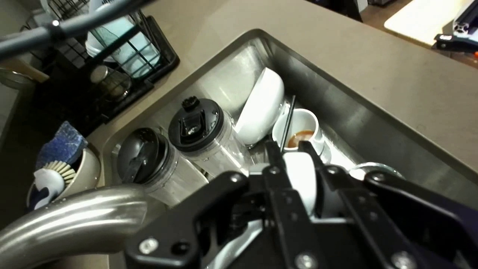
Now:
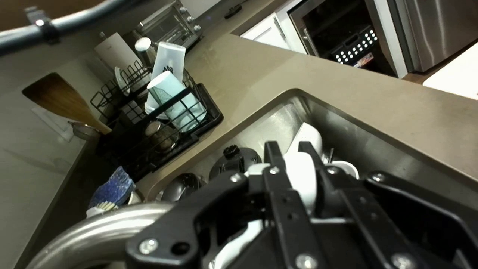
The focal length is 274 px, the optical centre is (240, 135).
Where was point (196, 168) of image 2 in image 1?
[154, 118]
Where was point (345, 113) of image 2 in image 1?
[309, 62]
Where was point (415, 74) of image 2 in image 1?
[375, 6]
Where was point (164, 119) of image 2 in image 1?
[112, 62]
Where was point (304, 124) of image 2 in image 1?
[266, 69]
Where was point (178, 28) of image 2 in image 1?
out of view
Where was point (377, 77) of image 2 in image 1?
[343, 21]
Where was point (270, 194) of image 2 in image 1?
on the gripper
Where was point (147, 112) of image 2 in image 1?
[90, 54]
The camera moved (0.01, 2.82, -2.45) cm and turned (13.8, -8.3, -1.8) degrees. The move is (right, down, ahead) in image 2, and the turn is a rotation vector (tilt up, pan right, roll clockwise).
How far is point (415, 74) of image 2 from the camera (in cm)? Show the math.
Match in image 1: (375, 6)
Lens distortion: small
Without the rotation = (375, 6) rotated by (-13.8, 8.3, 1.8) degrees = (418, 77)
Disparity in x = 418 - 415 = 3 px, too small to triangulate
Depth ≈ 190.8 cm
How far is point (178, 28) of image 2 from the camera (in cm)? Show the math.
Match in image 1: out of view, so can't triangulate
Depth ≈ 220.0 cm
